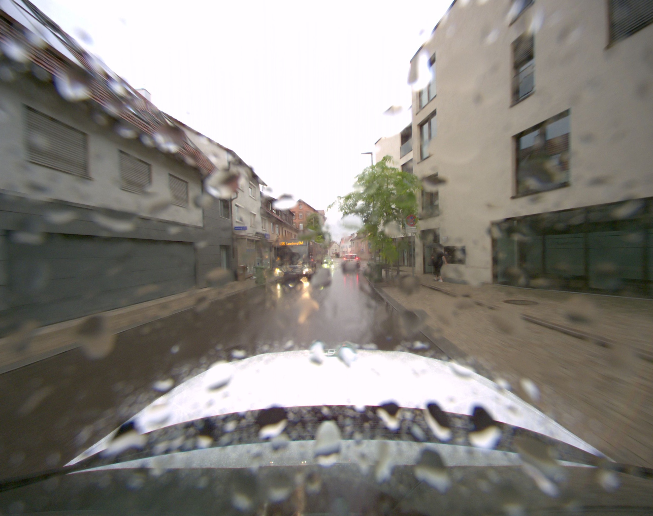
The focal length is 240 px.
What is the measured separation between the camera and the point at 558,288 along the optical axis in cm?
824

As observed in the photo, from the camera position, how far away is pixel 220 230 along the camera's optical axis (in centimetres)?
1474

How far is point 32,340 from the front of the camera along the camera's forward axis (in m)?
4.79

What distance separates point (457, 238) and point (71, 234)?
47.9ft

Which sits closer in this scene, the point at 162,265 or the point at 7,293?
the point at 7,293

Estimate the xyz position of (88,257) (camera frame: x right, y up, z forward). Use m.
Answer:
(-6.85, -0.04, 6.88)

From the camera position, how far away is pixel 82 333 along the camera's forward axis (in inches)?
207

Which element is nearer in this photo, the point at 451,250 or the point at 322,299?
the point at 322,299

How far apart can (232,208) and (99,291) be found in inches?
423

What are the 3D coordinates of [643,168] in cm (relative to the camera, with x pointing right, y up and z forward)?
(799, 223, 626)

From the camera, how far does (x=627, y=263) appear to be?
6.67 metres

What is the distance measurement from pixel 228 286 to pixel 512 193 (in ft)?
46.4

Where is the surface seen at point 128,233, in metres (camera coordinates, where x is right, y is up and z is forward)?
(-6.69, 0.74, 8.08)

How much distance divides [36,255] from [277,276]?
15177 millimetres

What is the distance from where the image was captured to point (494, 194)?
10354 mm

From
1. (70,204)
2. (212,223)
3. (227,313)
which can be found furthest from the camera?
(227,313)

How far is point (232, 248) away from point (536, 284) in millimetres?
16159

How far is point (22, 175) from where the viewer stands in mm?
5434

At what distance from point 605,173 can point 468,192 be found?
195 inches

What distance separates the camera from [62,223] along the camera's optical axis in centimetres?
611

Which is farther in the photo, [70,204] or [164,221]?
[164,221]

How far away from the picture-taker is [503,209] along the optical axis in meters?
10.0

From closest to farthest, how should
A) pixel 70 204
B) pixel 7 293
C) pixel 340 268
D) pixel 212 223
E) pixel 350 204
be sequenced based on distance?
pixel 7 293 < pixel 70 204 < pixel 350 204 < pixel 212 223 < pixel 340 268
